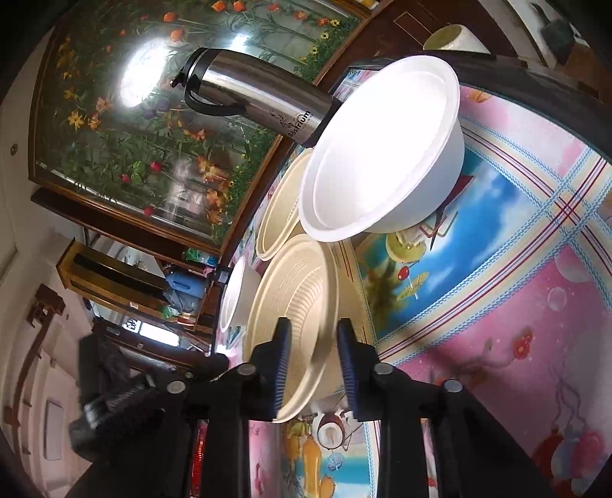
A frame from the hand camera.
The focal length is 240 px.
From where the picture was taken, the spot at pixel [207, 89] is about 11.9 inches away.
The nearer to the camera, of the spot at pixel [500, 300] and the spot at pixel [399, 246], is the spot at pixel [500, 300].
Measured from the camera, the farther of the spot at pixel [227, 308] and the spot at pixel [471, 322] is the spot at pixel [227, 308].
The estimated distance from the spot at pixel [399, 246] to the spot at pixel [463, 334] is 3.0 inches.
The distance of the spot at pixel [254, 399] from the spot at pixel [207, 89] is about 18.0 inches.
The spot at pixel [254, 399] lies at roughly 2.8 inches from the camera.
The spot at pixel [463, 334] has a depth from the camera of 3.5 inches.
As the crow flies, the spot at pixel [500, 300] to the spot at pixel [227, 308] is 16.0 inches.
